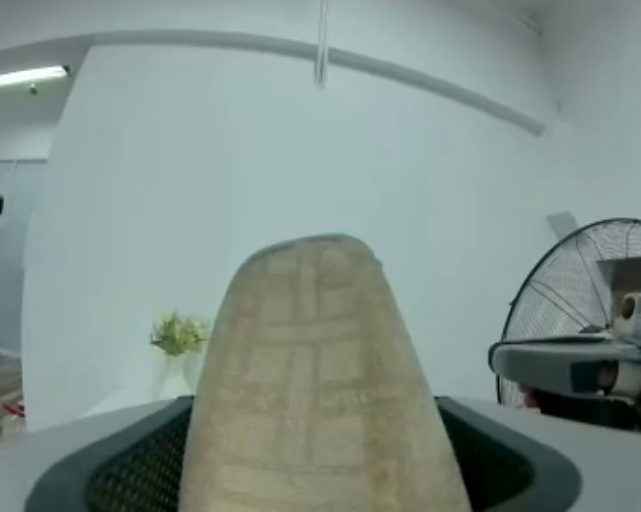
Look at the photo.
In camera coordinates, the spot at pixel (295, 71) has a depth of 101 cm.
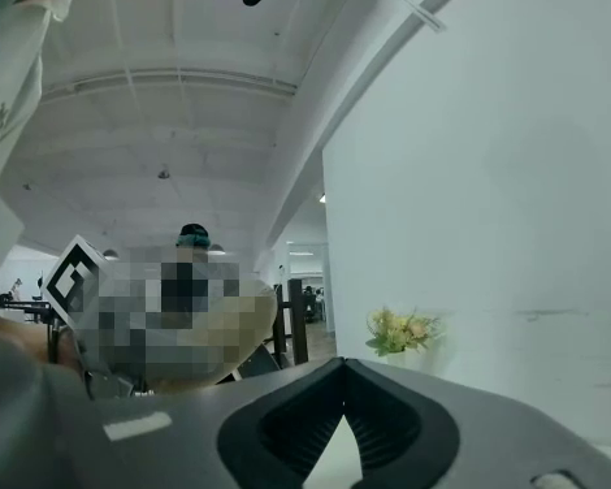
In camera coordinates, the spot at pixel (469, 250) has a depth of 37 cm.
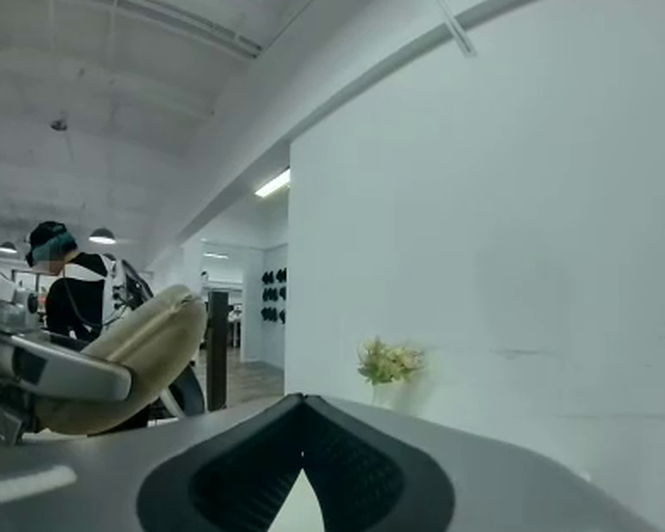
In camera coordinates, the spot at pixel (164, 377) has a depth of 16 cm.
